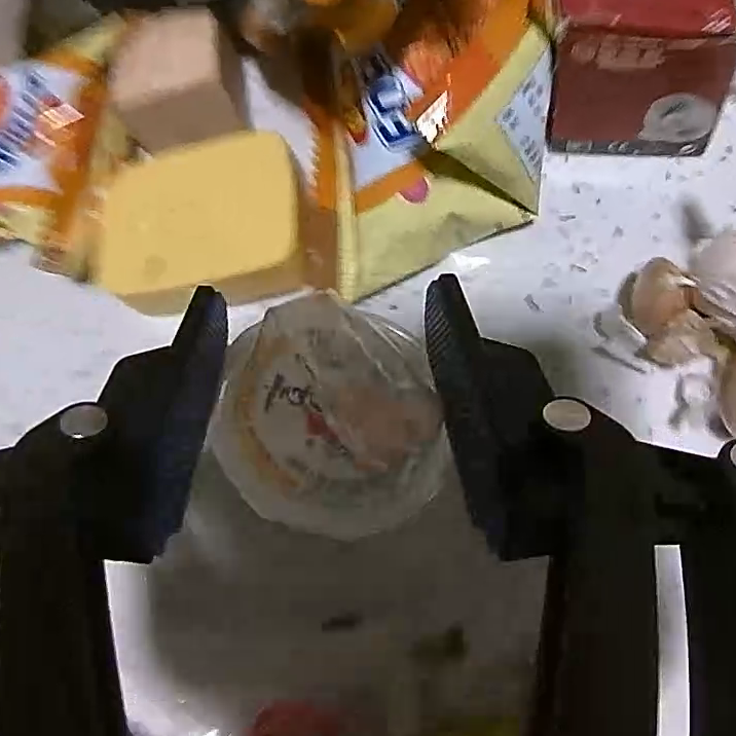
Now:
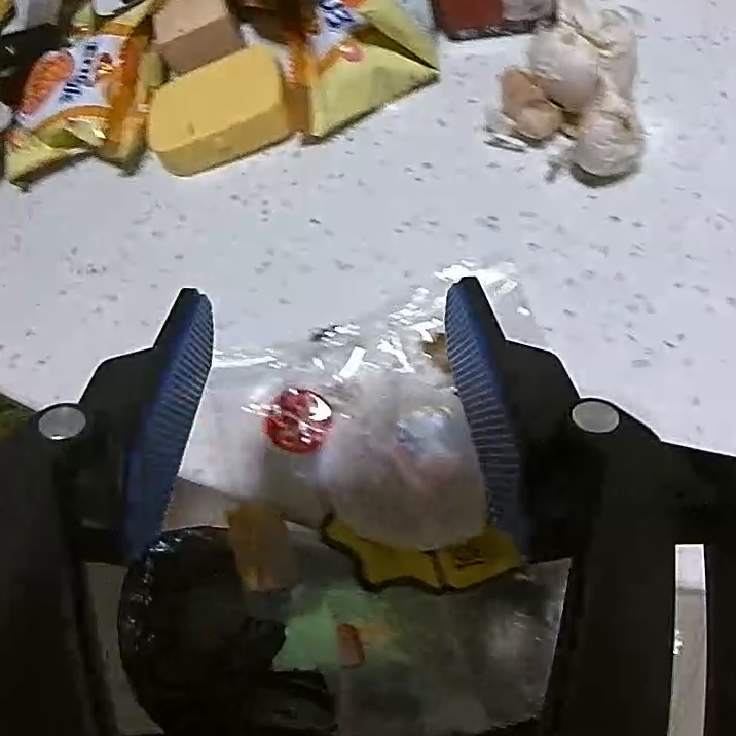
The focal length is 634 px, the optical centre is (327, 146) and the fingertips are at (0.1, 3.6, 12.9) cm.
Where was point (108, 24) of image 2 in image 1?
[59, 46]
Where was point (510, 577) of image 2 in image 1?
out of view
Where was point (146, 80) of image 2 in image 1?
[108, 148]
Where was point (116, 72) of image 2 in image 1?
[65, 135]
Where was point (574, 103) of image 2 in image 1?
out of view
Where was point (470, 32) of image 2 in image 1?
[583, 144]
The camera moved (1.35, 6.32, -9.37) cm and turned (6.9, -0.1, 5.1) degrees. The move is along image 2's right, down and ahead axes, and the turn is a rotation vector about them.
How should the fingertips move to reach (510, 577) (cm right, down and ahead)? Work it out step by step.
Match in image 1: out of view, so can't triangulate
Estimated depth: about 13.3 cm
Right of the camera: about 4.8 cm
Down from the camera: about 11.3 cm
From the fingertips = (right, down, depth) - fingertips = (4.8, 11.3, 13.3) - (0.1, 3.6, 12.9) = (4.7, 7.7, 0.4) cm
Is that point where the fingertips would close? no
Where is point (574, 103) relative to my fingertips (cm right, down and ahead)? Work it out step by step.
Match in image 1: out of view, so can't triangulate
Estimated depth: about 20.2 cm
Right of the camera: about 8.3 cm
Down from the camera: about -1.5 cm
From the fingertips = (right, down, depth) - fingertips = (8.3, -1.5, 20.2) - (0.1, 3.6, 12.9) = (8.2, -5.1, 7.3) cm
Is that point where the fingertips would close? no
